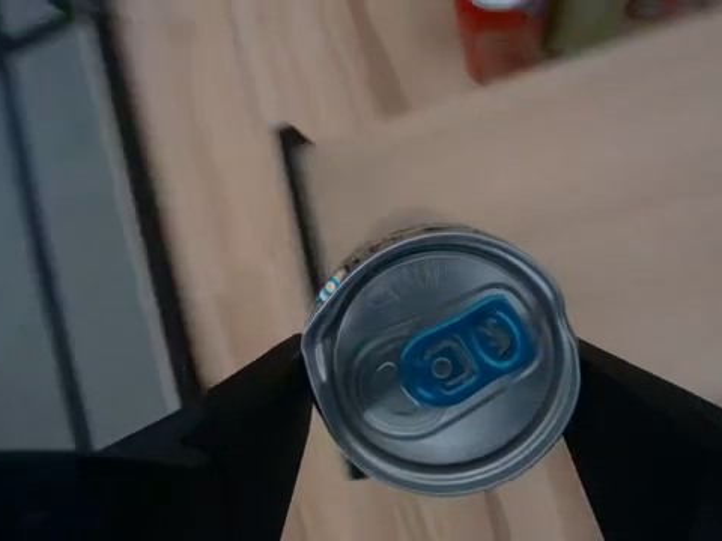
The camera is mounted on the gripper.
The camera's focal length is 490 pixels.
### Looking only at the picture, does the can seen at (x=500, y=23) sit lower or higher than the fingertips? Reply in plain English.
In the picture, the can seen at (x=500, y=23) appears higher than the fingertips.

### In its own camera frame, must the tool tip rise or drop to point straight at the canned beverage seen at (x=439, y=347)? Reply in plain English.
Up, in the camera frame.

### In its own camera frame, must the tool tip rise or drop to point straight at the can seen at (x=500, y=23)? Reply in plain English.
Up, in the camera frame.

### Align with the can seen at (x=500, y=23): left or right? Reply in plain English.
Right!

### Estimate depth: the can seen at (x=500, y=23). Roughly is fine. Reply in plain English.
The can seen at (x=500, y=23) sits about 12 inches away.

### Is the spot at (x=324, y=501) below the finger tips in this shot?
Yes.

